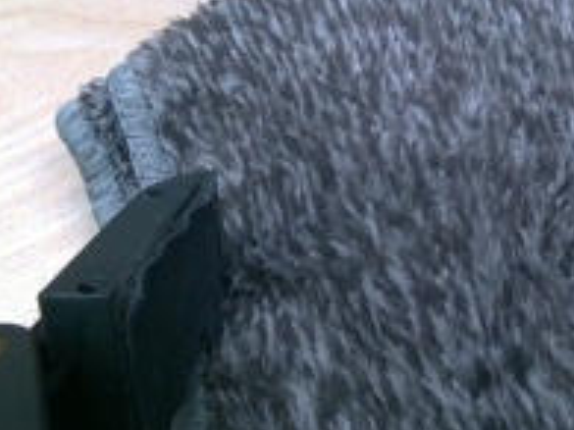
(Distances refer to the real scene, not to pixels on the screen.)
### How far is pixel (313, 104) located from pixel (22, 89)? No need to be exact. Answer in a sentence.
It comes to 7 cm.

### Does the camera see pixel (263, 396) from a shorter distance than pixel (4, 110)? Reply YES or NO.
YES

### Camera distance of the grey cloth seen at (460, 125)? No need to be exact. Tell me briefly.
Somewhere near 9 cm.

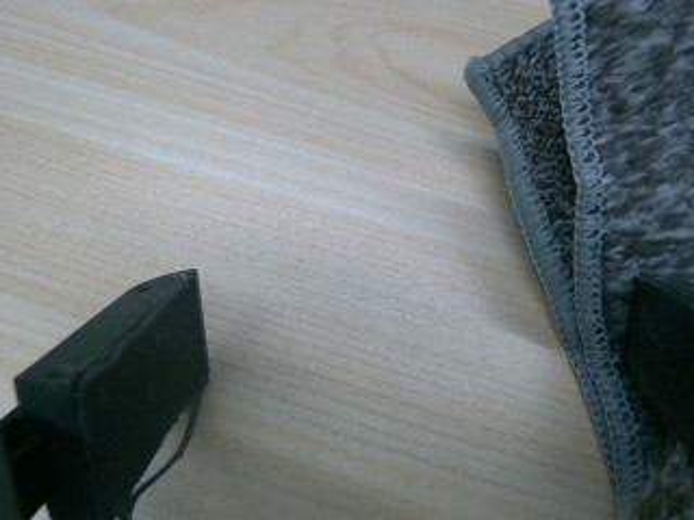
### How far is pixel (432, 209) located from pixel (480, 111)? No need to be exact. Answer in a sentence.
It comes to 4 cm.

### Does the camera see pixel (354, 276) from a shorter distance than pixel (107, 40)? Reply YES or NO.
YES

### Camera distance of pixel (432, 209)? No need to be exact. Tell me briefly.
Somewhere near 12 cm.

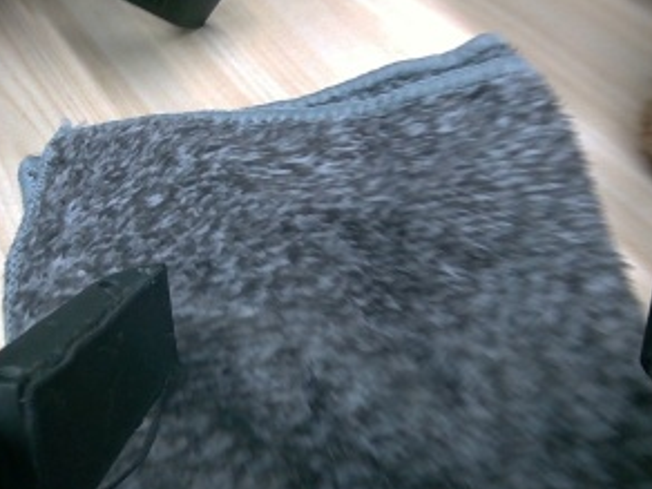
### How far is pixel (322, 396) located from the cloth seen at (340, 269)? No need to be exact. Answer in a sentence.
It comes to 3 cm.

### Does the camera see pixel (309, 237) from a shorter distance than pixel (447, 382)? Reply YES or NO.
NO

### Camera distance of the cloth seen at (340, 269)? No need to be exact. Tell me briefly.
Somewhere near 11 cm.

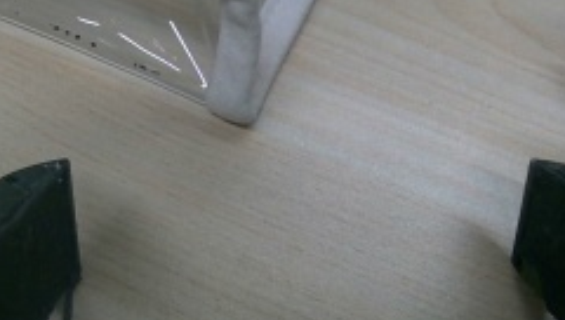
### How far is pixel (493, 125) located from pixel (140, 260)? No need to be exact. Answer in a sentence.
It comes to 8 cm.

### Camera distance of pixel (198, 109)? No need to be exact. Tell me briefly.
Somewhere near 12 cm.

